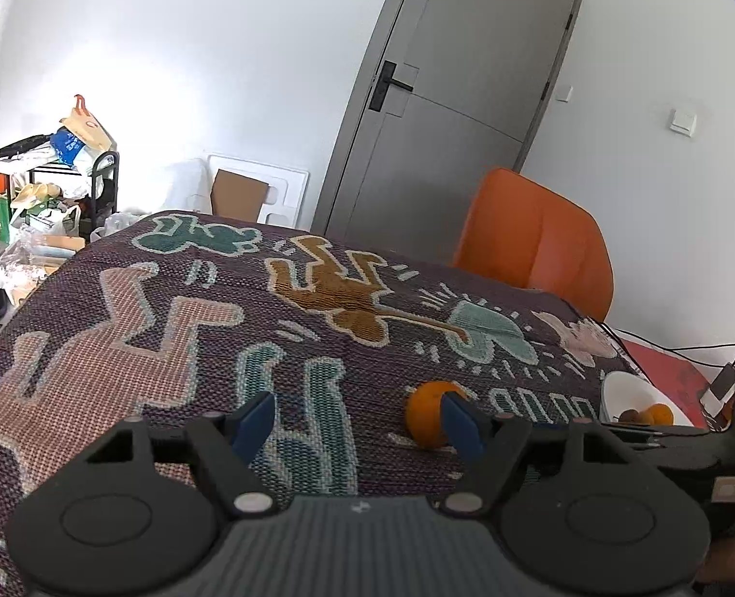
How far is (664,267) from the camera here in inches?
31.66

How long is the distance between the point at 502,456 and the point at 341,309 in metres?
0.238

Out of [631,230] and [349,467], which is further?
[631,230]

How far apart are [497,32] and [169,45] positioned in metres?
1.455

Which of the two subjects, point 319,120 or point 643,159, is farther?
point 319,120

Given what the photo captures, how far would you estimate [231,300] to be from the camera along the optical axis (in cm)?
26.6

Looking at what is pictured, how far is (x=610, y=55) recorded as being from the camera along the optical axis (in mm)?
990

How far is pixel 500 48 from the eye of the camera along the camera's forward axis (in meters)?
1.279

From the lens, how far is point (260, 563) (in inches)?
1.63

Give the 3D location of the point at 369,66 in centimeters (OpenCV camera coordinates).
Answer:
(1.5, -97.9, 128.9)

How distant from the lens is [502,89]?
139.0 cm

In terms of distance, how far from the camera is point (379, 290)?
35.4cm

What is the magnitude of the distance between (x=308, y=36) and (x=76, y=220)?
1208mm

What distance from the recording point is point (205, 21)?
1.063 m

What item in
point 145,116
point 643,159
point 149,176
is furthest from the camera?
point 149,176

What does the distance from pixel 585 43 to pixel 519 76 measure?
0.411 metres

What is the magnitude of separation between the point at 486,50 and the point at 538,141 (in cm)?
50.4

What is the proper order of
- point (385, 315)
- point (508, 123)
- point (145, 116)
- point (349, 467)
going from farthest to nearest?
point (508, 123) > point (145, 116) > point (385, 315) > point (349, 467)

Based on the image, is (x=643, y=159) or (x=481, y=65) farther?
(x=481, y=65)

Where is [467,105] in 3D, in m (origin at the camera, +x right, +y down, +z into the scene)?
(0.456, -0.880, 1.425)

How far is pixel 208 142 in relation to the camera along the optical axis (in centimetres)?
136.0

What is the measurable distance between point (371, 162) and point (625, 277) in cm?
113.0

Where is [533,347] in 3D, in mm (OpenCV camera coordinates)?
(180, 52, 359)
